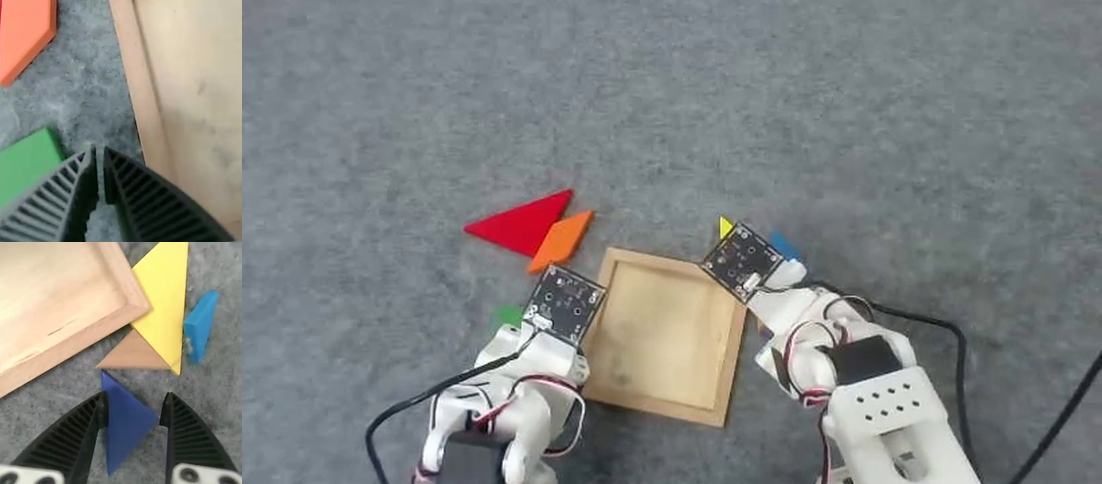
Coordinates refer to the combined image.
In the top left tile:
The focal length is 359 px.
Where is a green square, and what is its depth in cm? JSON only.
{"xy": [17, 165], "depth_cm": 14.6}
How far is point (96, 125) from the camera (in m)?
0.15
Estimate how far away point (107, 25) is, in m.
0.16
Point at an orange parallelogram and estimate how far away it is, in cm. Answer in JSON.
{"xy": [29, 9], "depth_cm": 16.2}
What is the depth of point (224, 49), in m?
0.15
